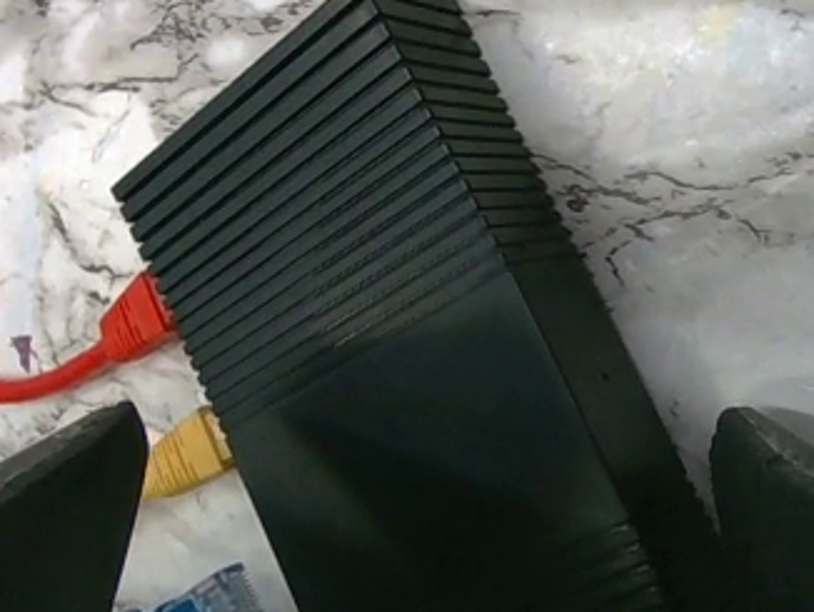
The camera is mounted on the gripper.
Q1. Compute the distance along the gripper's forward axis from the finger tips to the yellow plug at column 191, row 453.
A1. 1.9 centimeters along the approach axis.

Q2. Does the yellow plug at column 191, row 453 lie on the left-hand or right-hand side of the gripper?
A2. Easy: left.

